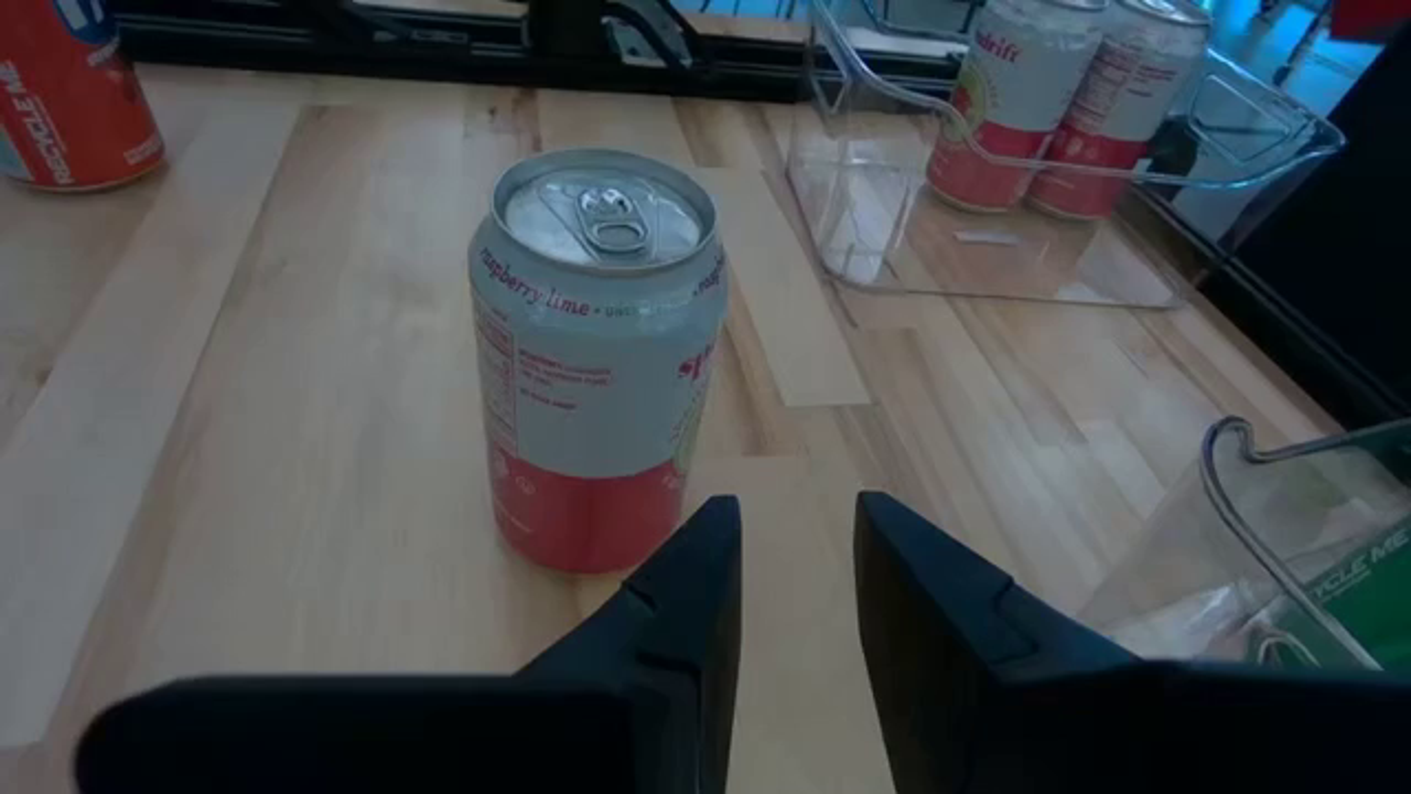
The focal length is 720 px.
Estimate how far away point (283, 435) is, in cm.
26.1
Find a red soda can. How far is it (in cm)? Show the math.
Pixel: (1037, 36)
Edges: (961, 68), (1062, 118)
Size in pixels = sqrt((1062 - 961)^2 + (118 - 68)^2) = 113 px
Physical size ≈ 6.3 cm
Depth = focal length * physical size / size in pixels = 720 * 6.3 / 113 = 40.1 cm
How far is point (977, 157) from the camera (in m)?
0.425
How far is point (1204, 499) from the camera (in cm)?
17.4
